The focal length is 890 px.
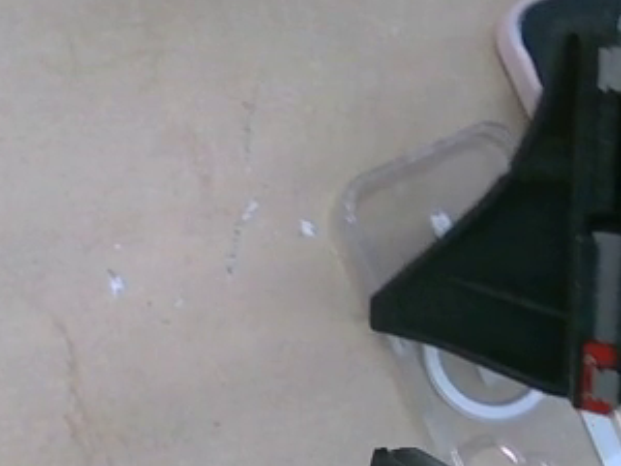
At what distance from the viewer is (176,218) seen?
12.09 inches

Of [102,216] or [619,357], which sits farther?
[102,216]

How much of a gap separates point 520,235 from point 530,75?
0.332 feet

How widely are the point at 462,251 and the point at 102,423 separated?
0.420 feet

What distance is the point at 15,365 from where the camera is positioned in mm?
282

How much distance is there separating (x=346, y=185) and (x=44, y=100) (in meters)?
0.111

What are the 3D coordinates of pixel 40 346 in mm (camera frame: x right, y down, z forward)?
(-90, 38, 286)

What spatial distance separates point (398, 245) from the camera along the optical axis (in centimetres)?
33.2

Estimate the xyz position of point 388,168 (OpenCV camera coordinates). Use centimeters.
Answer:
(2.6, -2.3, 33.5)

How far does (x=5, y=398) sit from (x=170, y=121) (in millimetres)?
111

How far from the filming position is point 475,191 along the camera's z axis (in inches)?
13.57

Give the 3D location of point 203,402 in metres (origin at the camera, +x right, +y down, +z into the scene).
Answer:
(-0.037, 0.058, 0.301)

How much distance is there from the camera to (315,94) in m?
0.330

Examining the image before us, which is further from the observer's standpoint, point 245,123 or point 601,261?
point 245,123

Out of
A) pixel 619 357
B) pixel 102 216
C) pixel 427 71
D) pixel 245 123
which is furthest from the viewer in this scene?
pixel 427 71

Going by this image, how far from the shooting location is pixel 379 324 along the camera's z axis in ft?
1.008

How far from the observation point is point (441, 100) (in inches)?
13.60

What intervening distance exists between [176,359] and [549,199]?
5.04 inches

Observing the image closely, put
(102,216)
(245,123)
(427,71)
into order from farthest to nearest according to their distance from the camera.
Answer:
(427,71) > (245,123) > (102,216)

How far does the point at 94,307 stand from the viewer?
294 mm

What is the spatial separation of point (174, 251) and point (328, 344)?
0.064 meters

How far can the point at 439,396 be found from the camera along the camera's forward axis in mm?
329

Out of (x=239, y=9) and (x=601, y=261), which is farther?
(x=239, y=9)
